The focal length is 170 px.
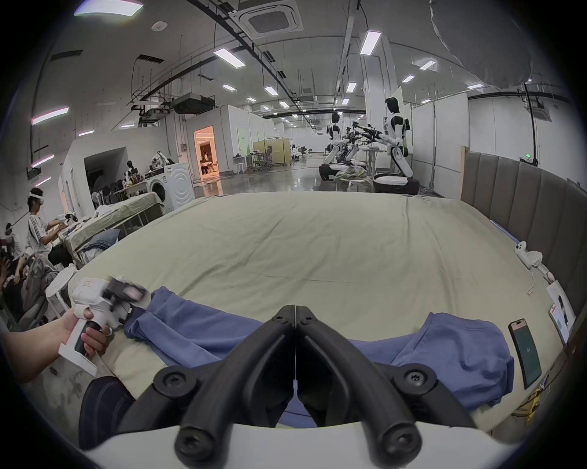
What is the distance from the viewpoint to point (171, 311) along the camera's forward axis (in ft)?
0.80

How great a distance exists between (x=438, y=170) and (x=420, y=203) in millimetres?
2678

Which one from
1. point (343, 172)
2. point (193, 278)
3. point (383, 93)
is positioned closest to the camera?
point (193, 278)

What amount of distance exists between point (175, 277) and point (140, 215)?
1.86 m

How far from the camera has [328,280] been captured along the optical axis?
1.156ft

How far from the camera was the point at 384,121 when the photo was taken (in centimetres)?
442.2

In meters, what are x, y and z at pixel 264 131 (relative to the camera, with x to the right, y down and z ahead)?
(-1.368, -4.872, 7.208)

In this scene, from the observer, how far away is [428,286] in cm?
28.9

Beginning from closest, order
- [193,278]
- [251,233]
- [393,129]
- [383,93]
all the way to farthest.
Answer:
[193,278]
[251,233]
[393,129]
[383,93]

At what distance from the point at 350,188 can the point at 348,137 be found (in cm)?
281.4

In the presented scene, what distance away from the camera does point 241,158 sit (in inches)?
264.98

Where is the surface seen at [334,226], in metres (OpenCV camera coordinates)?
(0.140, -0.030, 0.589)

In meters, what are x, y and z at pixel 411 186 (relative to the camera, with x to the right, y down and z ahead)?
(1.693, -0.698, 2.077)

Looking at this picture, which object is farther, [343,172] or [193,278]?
[343,172]

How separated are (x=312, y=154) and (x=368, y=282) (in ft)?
25.27

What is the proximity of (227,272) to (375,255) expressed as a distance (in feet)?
1.22

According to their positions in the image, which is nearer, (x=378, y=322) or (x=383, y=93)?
(x=378, y=322)

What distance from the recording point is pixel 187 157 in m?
6.45

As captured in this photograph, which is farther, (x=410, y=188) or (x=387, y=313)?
(x=410, y=188)

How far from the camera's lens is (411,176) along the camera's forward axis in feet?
7.01

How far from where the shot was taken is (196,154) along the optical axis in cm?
655.6

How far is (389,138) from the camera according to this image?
6.172 ft

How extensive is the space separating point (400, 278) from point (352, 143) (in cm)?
512.5
